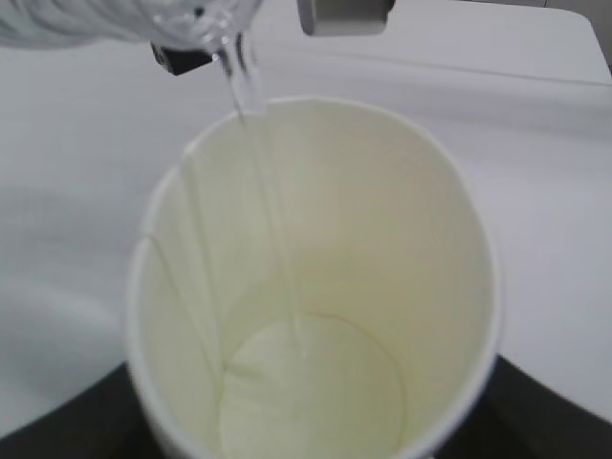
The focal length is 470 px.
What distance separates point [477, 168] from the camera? 0.276 metres
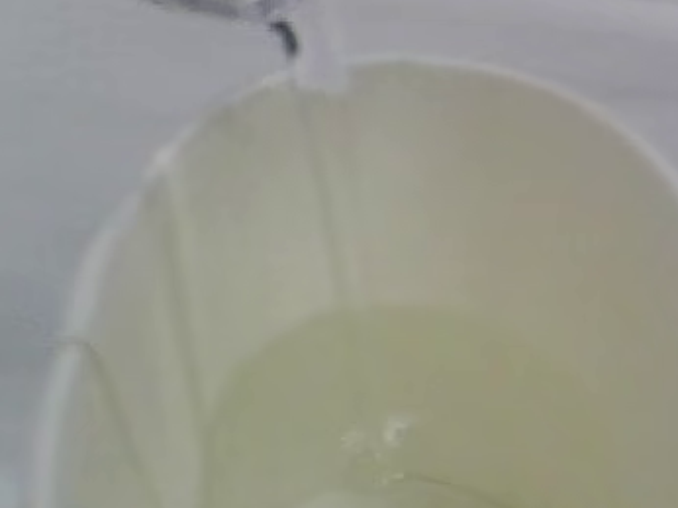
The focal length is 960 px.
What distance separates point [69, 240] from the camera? 0.289 metres
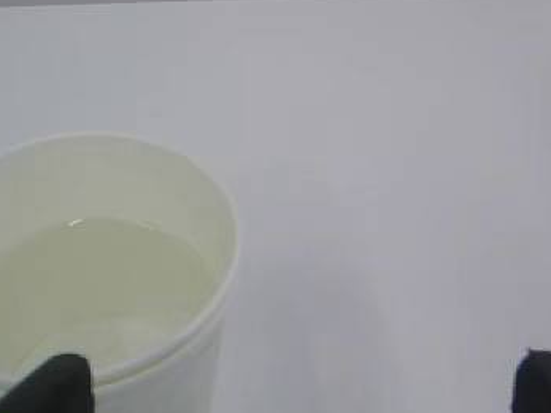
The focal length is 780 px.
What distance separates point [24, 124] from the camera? 0.342 metres
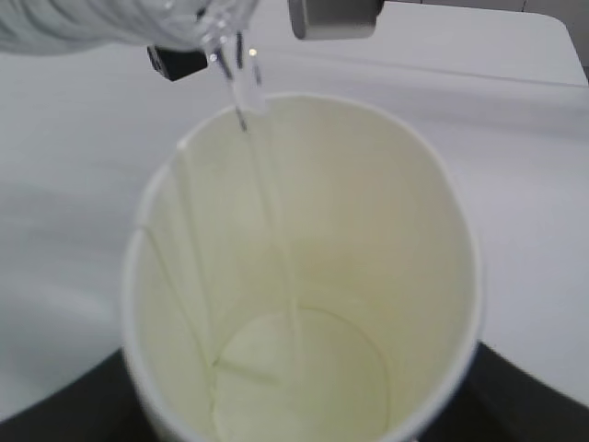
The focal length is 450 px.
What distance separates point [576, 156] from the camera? 0.281 metres
